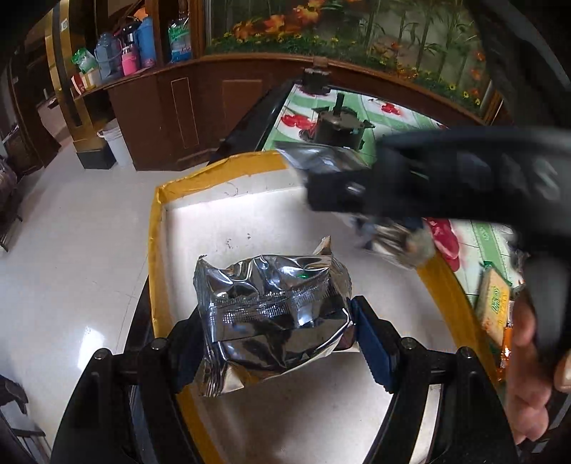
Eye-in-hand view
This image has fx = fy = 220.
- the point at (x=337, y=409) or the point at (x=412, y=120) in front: point at (x=337, y=409)
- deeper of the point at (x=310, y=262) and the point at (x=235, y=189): point at (x=235, y=189)
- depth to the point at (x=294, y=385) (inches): 4.8
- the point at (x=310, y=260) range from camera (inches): 4.2
